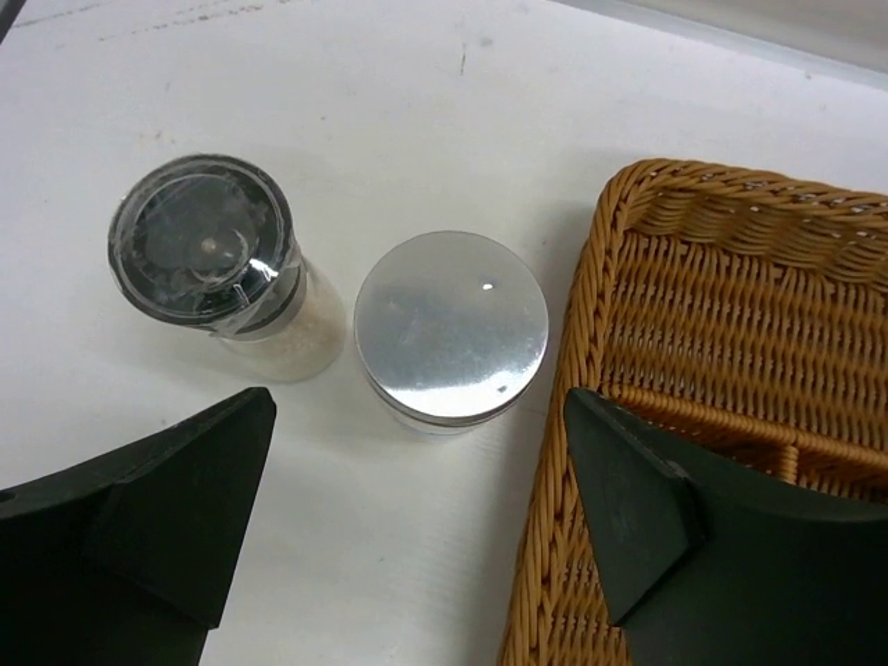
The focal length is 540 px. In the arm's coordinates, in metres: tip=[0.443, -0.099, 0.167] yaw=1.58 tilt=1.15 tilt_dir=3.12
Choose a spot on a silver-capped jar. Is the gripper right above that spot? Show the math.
Silver-capped jar: pixel (451, 318)
Going straight down, the gripper lands at: (416, 403)
Error right in the picture: about 0.010 m
Error up in the picture: about 0.025 m
Picture right, in the arm's axes = (cos(yaw), sin(yaw)) = (cos(1.58), sin(1.58)) = (-0.009, 1.000)
Picture up, in the arm's axes = (-sin(yaw), cos(yaw)) = (-1.000, -0.009)
Move = error right * picture right + error up * picture up = 0.010 * (-0.009, 1.000) + 0.025 * (-1.000, -0.009) = (-0.025, 0.010) m
New position = tip + move = (0.443, -0.099) + (-0.025, 0.010) = (0.418, -0.089) m
Distance to move = sqrt((-0.025)^2 + 0.010^2) = 0.027 m
Lined up (within 0.02 m)? 0.027 >= 0.02, so no
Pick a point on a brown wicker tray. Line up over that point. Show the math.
Brown wicker tray: pixel (726, 315)
Going straight down, the gripper lands at: (416, 403)
Error right in the picture: about 0.179 m
Error up in the picture: about 0.070 m
Picture right, in the arm's axes = (cos(yaw), sin(yaw)) = (cos(1.58), sin(1.58)) = (-0.009, 1.000)
Picture up, in the arm's axes = (-sin(yaw), cos(yaw)) = (-1.000, -0.009)
Move = error right * picture right + error up * picture up = 0.179 * (-0.009, 1.000) + 0.070 * (-1.000, -0.009) = (-0.072, 0.178) m
New position = tip + move = (0.443, -0.099) + (-0.072, 0.178) = (0.371, 0.079) m
Distance to move = sqrt((-0.072)^2 + 0.178^2) = 0.192 m
Lined up before moving (within 0.02 m)? 0.192 >= 0.02, so no
